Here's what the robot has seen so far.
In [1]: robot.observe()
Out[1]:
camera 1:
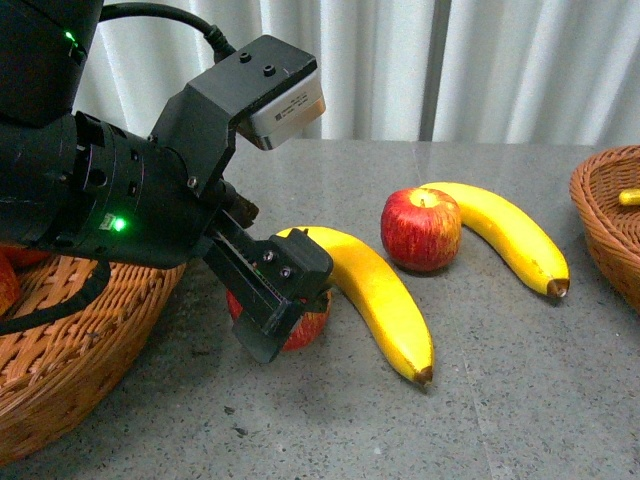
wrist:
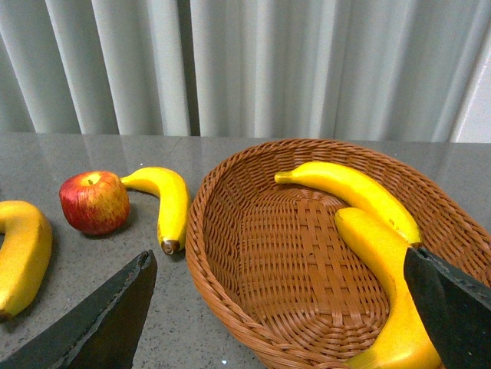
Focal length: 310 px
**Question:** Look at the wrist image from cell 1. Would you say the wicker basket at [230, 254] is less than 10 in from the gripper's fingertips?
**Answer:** yes

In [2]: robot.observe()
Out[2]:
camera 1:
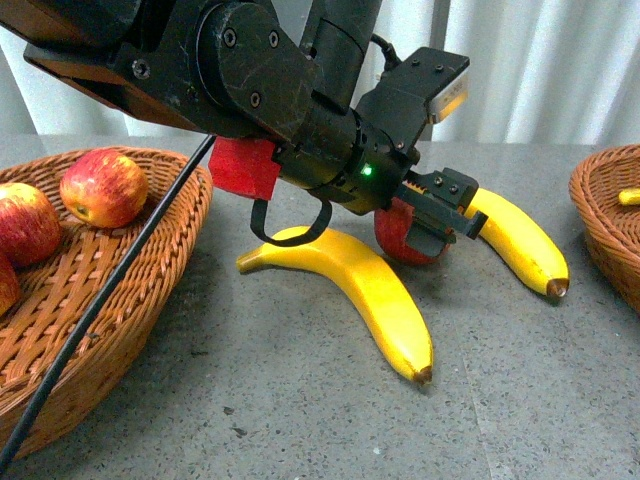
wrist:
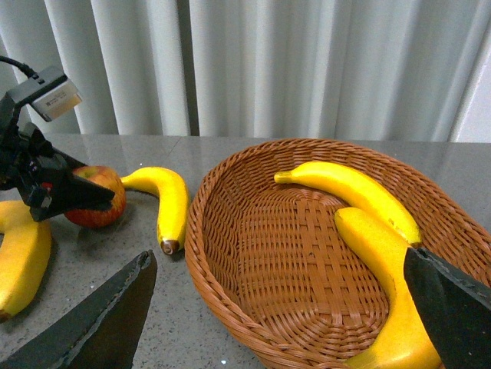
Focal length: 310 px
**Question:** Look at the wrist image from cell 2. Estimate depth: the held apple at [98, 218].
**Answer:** around 13.3 in

